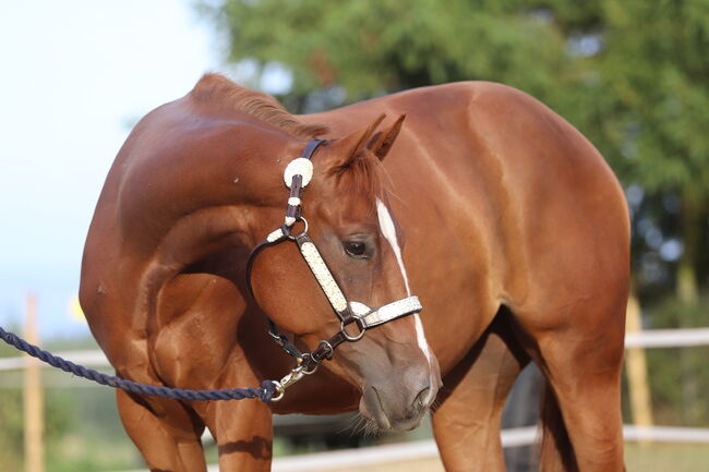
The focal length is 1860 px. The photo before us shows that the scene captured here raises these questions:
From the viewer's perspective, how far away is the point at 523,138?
730cm

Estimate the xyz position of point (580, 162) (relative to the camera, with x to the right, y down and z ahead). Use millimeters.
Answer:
(893, -289, 7359)

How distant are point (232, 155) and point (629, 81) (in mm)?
17313

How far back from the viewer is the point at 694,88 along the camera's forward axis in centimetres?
2125

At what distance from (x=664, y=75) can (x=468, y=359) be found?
14022mm

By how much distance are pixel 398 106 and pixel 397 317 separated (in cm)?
259

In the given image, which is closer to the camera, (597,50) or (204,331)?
(204,331)

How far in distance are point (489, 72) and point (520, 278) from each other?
49.2 ft

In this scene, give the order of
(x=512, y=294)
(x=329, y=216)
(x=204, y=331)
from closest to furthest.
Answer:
(x=329, y=216) → (x=204, y=331) → (x=512, y=294)

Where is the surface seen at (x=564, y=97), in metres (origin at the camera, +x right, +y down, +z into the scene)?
(2.50, -1.65, 22.19)

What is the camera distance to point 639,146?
22.0m

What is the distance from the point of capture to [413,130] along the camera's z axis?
284 inches

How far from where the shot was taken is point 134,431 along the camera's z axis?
21.1 feet

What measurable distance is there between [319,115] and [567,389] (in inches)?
56.4

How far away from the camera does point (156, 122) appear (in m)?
6.36

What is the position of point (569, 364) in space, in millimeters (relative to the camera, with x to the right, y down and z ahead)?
(823, 492, 7121)

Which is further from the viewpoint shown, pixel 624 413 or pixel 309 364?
pixel 624 413

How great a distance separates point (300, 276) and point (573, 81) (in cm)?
1824

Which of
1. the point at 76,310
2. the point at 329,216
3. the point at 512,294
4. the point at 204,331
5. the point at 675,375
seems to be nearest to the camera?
the point at 329,216

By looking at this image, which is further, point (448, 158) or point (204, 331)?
point (448, 158)

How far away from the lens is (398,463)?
1641 cm

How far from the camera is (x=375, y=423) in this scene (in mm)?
5047

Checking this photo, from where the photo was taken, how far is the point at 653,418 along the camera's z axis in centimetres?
2150
